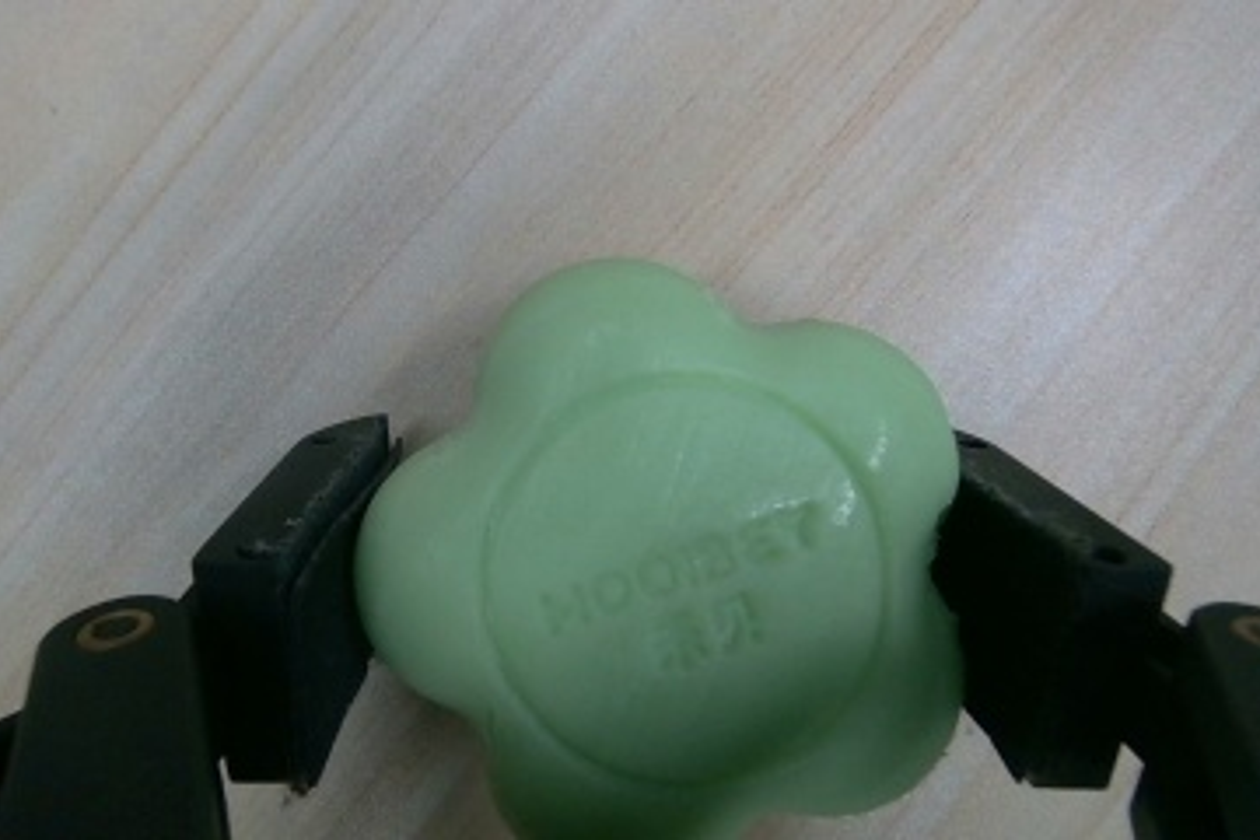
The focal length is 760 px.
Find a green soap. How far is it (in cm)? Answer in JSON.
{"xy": [645, 551], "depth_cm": 6.8}
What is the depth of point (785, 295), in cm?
10.9
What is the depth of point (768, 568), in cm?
6.9
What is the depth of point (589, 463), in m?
0.069
